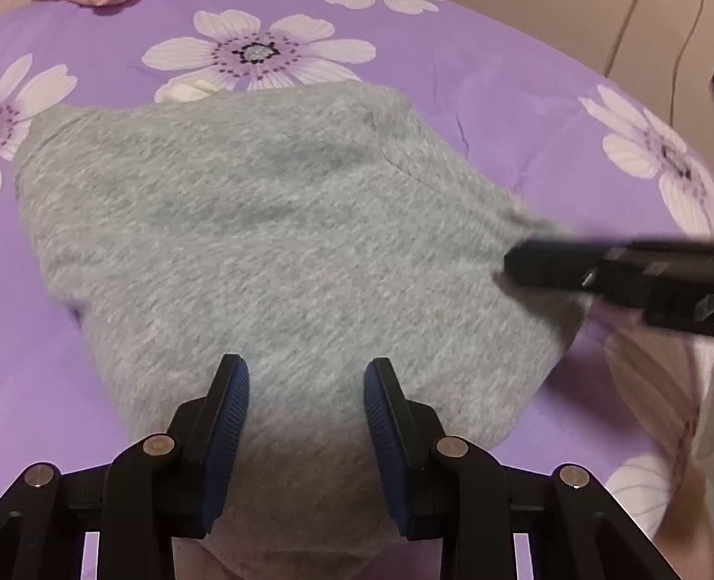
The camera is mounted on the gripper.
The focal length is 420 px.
### i need the depth for pixel (134, 135)
Measure in centimetres. Format: JSON
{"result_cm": 16}

### Is pixel (426, 4) further away from the camera than pixel (82, 42)? Format: JSON
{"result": true}

### Give me the range from the camera to pixel (1, 315). Measure in centimetres. Format: JSON
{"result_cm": 16}

### Now find how far pixel (131, 264) is from pixel (513, 274). Measure in centimetres. Format: JSON
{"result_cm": 15}

### depth of pixel (513, 274)
Measure in centimetres. Format: JSON
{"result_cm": 17}

### Which is closer: pixel (131, 264), pixel (250, 448)? Format: JSON
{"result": "pixel (250, 448)"}

